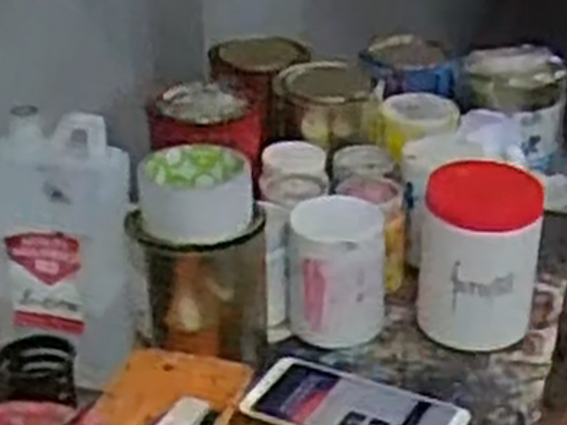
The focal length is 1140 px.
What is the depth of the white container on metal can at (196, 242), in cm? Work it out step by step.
Edges: (198, 143), (198, 355)
Physical size ~ 17.0 cm
Apparent size = 355 - 143 = 212 px
Depth = focal length * physical size / apparent size = 1140 * 17.0 / 212 = 91.4 cm
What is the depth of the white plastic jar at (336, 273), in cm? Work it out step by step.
Edges: (336, 195), (336, 349)
Physical size ~ 13.5 cm
Apparent size = 349 - 195 = 154 px
Depth = focal length * physical size / apparent size = 1140 * 13.5 / 154 = 99.9 cm
